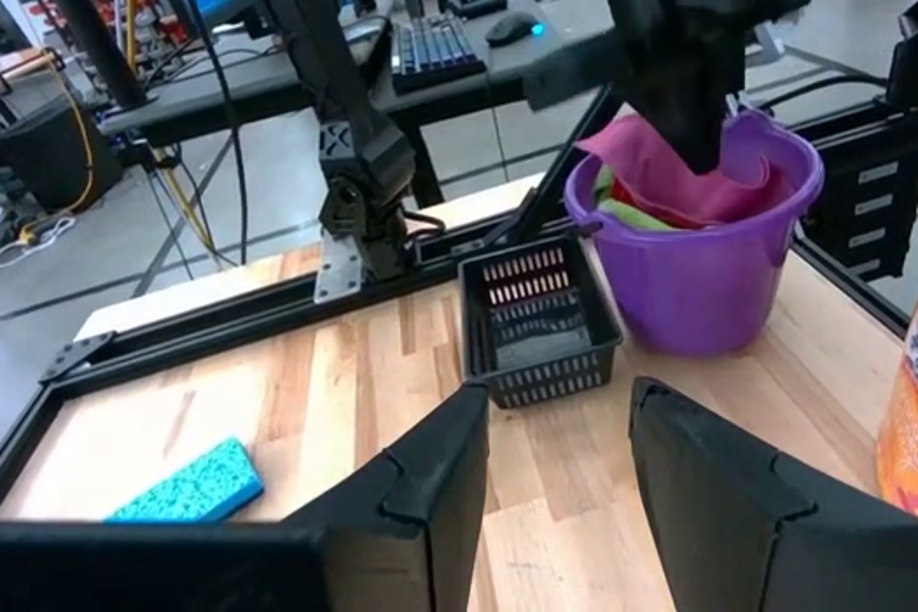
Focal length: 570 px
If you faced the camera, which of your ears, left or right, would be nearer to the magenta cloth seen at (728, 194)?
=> Left
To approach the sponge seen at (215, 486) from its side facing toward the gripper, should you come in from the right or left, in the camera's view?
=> Right
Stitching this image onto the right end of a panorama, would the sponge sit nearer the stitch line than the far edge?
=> Yes
